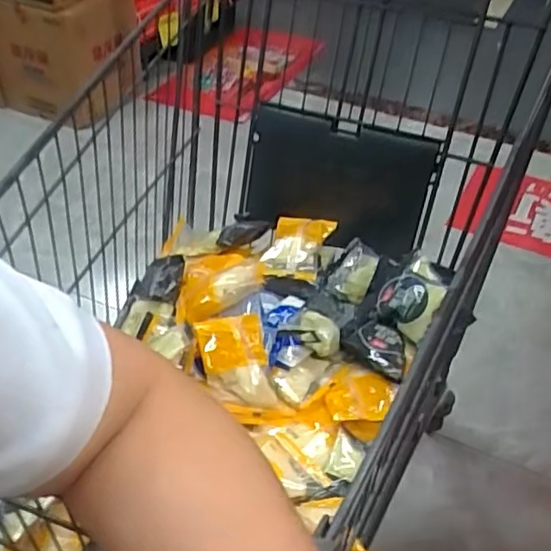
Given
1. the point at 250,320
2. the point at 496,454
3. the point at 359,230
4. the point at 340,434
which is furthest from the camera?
the point at 496,454

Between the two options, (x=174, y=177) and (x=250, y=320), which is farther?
(x=174, y=177)

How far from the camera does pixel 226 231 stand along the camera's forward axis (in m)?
0.790

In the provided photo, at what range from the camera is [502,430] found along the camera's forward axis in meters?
1.176

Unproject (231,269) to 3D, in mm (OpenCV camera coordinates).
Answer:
(-47, -6, 686)

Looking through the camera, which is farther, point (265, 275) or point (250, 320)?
point (265, 275)

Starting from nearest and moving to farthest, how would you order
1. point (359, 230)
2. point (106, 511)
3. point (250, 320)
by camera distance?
point (106, 511) < point (250, 320) < point (359, 230)

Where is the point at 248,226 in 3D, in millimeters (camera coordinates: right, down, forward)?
(-35, -61, 807)

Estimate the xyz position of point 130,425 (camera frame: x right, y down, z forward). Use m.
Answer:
(-0.062, 0.064, 0.266)

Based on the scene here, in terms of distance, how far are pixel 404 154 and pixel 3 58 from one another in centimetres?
138.3

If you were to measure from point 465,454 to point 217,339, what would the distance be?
0.707 m

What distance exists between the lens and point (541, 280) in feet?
4.889

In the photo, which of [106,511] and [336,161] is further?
[336,161]

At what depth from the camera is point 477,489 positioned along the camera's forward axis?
3.620 feet

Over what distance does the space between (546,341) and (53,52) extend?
1377 millimetres

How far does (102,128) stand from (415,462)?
818 mm

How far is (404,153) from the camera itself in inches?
28.97

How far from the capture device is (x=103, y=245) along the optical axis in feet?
2.119

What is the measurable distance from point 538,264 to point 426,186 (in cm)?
90.9

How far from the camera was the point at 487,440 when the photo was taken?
3.830 feet

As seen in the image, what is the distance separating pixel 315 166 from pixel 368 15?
4.264 ft

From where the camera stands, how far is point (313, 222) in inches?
30.42

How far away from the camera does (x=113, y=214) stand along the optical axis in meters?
0.651
